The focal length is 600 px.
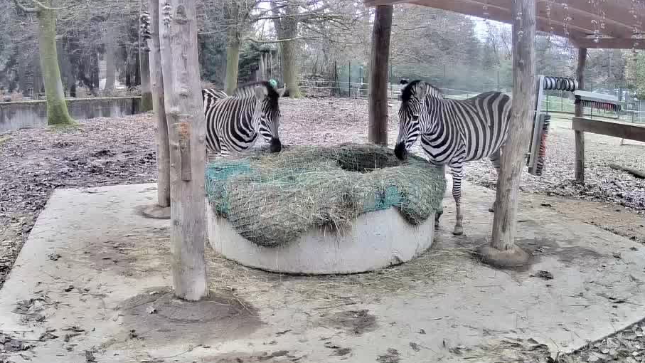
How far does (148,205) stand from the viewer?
7996 millimetres

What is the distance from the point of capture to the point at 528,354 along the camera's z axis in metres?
4.23

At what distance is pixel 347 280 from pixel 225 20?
13.7 metres

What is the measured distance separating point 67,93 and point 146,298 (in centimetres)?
2394

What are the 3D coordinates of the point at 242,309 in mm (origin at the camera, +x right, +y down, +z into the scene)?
(-640, 1028, 4742)

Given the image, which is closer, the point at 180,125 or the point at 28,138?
the point at 180,125

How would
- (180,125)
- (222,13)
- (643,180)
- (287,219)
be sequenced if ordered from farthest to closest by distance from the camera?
(222,13) > (643,180) > (287,219) > (180,125)

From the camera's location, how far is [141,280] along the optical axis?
5.30 metres

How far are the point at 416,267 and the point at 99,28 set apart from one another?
18412 millimetres

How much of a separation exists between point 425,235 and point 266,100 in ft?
10.0

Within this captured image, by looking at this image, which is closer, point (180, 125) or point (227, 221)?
point (180, 125)

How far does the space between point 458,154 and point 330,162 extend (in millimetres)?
1564

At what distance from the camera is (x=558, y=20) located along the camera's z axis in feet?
28.6

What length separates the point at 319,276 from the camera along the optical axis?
18.3 feet

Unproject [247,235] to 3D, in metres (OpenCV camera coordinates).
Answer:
(-0.71, 0.51, 5.62)

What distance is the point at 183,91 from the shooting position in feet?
14.4

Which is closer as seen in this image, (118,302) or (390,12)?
(118,302)

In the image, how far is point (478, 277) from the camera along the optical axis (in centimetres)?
572

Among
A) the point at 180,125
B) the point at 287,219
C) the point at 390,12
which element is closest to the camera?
the point at 180,125

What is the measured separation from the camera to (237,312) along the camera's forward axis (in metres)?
4.69

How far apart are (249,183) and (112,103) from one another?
16.0 m

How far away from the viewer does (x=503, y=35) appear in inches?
530

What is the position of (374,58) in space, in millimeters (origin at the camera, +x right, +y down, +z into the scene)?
(763, -1823, 8917)
